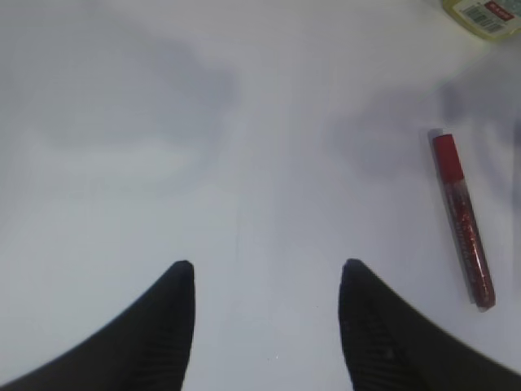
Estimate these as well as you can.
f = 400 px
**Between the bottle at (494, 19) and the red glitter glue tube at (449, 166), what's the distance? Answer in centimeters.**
9.7

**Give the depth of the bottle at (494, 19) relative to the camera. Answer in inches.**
10.2

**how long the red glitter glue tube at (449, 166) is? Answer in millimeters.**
126

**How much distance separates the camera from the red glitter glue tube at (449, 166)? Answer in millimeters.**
275

